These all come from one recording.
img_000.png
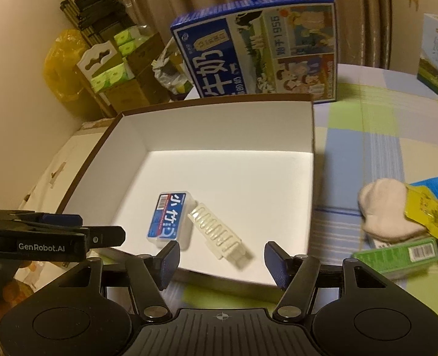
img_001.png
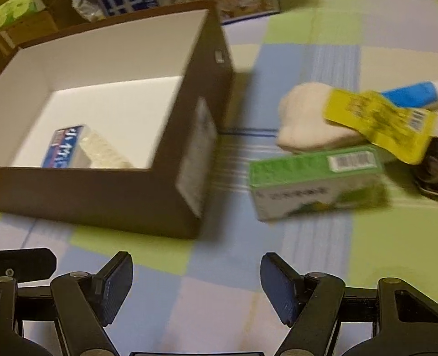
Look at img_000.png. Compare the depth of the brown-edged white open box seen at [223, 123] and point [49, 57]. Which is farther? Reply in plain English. Seen from the camera, of the brown-edged white open box seen at [223, 123] and point [49, 57] the further one is point [49, 57].
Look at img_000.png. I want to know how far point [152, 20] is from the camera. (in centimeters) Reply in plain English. The depth of point [152, 20] is 145.1 centimeters.
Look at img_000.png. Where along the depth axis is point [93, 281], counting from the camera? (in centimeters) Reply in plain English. The depth of point [93, 281] is 6.5 centimeters.
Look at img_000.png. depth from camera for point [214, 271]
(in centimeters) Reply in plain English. The camera's distance to point [214, 271] comes out to 29.0 centimeters.
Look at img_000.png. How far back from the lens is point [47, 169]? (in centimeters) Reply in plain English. Seen from the camera, point [47, 169] lies at a depth of 127.3 centimeters.
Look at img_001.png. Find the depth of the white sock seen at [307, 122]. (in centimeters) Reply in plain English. The white sock seen at [307, 122] sits 31.0 centimeters from the camera.
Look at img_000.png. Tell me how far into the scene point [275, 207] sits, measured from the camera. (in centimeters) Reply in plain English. From the lens, point [275, 207] is about 32.2 centimeters away.
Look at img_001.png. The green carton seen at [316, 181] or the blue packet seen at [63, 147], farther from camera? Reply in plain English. In terms of distance to the camera, between the green carton seen at [316, 181] and the blue packet seen at [63, 147] the larger belongs to the blue packet.
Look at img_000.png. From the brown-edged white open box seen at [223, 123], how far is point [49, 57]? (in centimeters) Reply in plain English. Measured in 3D, the distance from the brown-edged white open box seen at [223, 123] to point [49, 57] is 144.6 centimeters.
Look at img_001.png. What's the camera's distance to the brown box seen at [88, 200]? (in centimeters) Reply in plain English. From the lens, the brown box seen at [88, 200] is about 30.0 centimeters away.
